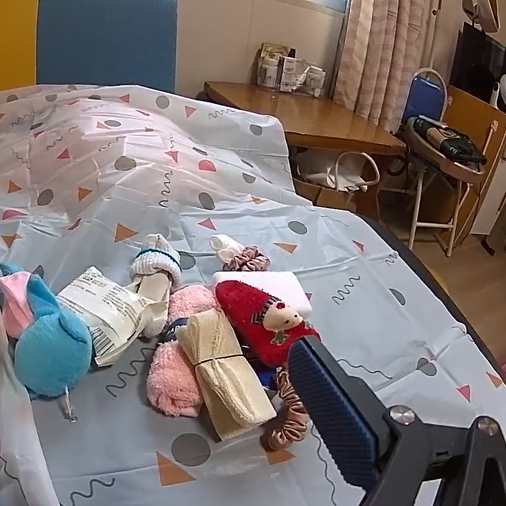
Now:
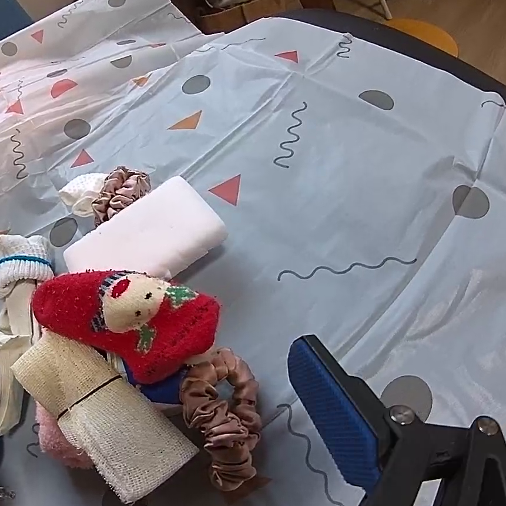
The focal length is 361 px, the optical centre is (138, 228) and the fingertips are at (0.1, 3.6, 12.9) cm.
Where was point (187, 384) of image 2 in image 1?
[282, 375]
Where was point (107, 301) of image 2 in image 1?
[272, 308]
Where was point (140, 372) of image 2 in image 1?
[267, 355]
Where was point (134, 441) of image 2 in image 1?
[257, 390]
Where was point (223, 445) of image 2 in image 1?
[300, 409]
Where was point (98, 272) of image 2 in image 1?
[266, 292]
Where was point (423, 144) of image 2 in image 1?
[412, 329]
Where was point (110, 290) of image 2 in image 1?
[275, 303]
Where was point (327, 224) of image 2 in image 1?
[352, 341]
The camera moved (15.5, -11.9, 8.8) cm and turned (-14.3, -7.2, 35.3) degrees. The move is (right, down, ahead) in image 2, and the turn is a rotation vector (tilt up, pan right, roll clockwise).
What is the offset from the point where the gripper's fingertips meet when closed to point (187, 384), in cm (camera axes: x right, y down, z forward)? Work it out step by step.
In image 1: (282, 375)
Lens distortion: large, but it mostly cancels out here
Corrected for the turn = (282, 375) rotated by (14.3, 7.2, -35.3) degrees = (364, 165)
Parallax in y = 165 - 384 = -219 px
Pixels from centre = 165 - 228 = -63 px
Depth = (focal length * move down - pixels from centre * move ahead) / parallax = (361 * (-11.9) - (-63) * 8.8) / (-219) = (-4295.9 - (-554.4)) / (-219) = -3741.5 / (-219) = 17.1 cm
Right of the camera ~ 2.5 cm
Down from the camera ~ 8.0 cm
Offset = (right, down, depth) - fingertips = (2.5, 8.0, 17.1) - (0.1, 3.6, 12.9) = (2.4, 4.4, 4.2) cm
Would closing now pinch that exact spot? no
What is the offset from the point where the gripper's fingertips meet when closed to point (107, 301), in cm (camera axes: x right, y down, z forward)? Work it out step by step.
In image 1: (272, 308)
Lens distortion: too large to triangulate
Depth ~ 17.1 cm
Right of the camera = (x - centre x) * depth / focal length = (107 - 138) * 17.1 / 361 = -1.5 cm
Down from the camera = (y - centre y) * depth / focal length = (301 - 228) * 17.1 / 361 = 3.5 cm
Offset = (right, down, depth) - fingertips = (-1.5, 3.5, 17.1) - (0.1, 3.6, 12.9) = (-1.6, -0.1, 4.2) cm
Would closing now pinch that exact spot? no
